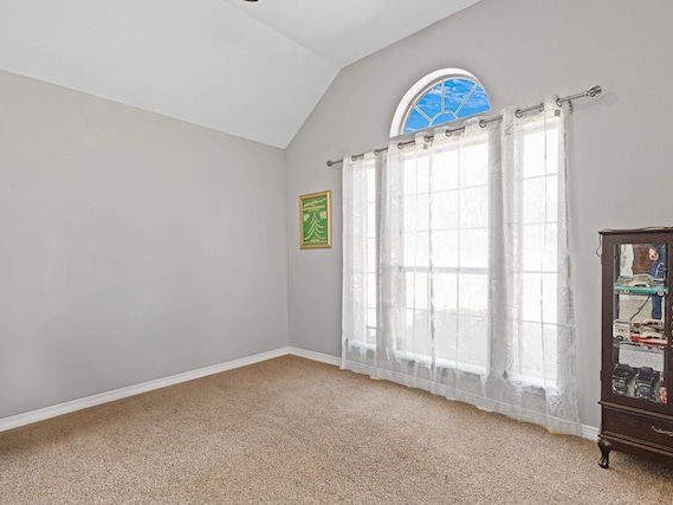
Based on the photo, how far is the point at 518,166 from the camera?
8.04ft

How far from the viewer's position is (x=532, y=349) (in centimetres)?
243

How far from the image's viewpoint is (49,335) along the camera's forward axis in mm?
2820

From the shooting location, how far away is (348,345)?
12.0ft

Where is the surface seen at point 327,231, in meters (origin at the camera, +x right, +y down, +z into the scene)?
(-0.10, -0.24, 3.96)

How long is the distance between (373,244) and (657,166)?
2.18 metres

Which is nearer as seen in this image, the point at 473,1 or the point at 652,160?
the point at 652,160

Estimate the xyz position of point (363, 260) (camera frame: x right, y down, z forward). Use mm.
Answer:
(277, 82, 3526)

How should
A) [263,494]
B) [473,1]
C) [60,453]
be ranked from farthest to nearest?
[473,1]
[60,453]
[263,494]

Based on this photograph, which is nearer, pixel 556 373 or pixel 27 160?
pixel 556 373

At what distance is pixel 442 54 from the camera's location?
2.95m

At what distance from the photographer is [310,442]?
230 cm

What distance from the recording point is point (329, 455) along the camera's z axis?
2145 mm

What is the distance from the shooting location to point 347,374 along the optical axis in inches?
141

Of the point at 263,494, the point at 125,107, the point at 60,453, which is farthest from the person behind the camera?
the point at 125,107

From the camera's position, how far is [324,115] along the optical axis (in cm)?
398

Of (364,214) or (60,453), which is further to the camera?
(364,214)

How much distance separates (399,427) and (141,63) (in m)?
3.47

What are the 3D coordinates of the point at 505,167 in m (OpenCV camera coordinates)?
(1.22, -0.61, 2.51)

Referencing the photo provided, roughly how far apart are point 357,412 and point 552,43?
2.98 metres

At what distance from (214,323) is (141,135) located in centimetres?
193

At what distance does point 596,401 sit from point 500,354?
62 cm

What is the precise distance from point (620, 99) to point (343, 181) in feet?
7.51
